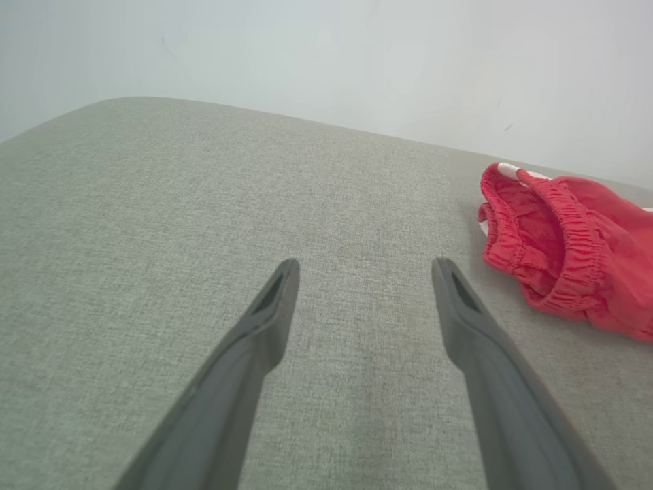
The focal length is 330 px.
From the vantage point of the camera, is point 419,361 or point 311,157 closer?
point 419,361

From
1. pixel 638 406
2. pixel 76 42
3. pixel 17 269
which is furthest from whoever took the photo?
pixel 76 42

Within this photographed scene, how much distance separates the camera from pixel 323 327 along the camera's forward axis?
180 mm

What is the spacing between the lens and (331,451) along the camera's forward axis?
140 millimetres

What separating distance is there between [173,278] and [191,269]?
10 mm

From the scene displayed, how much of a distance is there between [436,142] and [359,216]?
0.430 meters

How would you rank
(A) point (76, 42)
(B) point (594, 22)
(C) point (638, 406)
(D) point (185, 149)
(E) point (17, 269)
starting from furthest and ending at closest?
(A) point (76, 42) > (B) point (594, 22) > (D) point (185, 149) > (E) point (17, 269) > (C) point (638, 406)

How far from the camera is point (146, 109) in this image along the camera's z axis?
385 mm

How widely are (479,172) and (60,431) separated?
0.385 m

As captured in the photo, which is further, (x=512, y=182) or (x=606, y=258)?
(x=512, y=182)

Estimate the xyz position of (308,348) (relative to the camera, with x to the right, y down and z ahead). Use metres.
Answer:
(-0.009, 0.054, 0.171)

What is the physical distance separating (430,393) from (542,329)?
91mm

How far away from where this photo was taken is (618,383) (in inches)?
6.56

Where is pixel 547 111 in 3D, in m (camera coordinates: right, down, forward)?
(0.394, -0.240, 0.549)

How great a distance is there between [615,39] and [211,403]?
73.3 centimetres

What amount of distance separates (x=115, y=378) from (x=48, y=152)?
24.3cm

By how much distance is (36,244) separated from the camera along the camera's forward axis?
0.210 meters

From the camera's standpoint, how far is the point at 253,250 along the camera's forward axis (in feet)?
0.712

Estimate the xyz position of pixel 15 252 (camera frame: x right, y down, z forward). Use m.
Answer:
(-0.183, 0.005, 0.204)

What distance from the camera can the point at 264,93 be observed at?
0.592 m

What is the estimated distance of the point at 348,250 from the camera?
0.223 metres

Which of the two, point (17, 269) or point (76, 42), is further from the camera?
point (76, 42)

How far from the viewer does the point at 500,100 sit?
55.0cm
